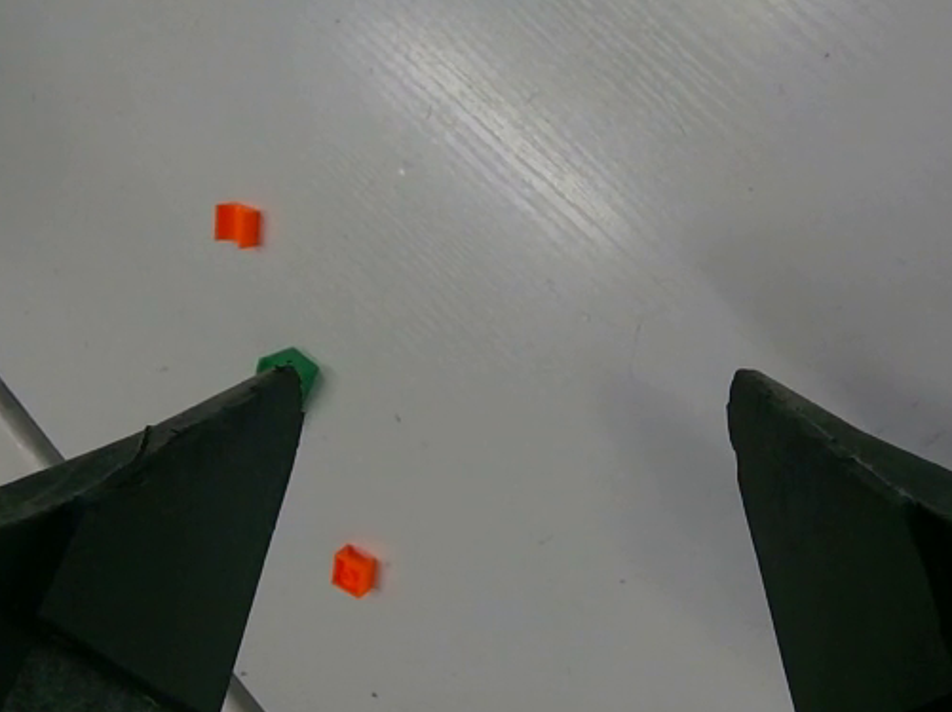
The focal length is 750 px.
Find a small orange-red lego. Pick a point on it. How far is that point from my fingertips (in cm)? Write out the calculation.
Where the fingertips would meet: pixel (510, 385), depth ≈ 14.9 cm
Small orange-red lego: pixel (356, 570), depth ≈ 31.9 cm
Forward = object depth - fingertip depth = 31.9 - 14.9 = 17.0 cm
Right of the fingertips ≈ -7.2 cm
Down from the fingertips ≈ 10.1 cm
Total distance = √(forward² + right² + down²) = √(17.0² + (-7.2)² + 10.1²) = 21.0 cm
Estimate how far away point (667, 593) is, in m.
0.261
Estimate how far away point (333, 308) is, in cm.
30.3
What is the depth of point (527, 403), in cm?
27.1
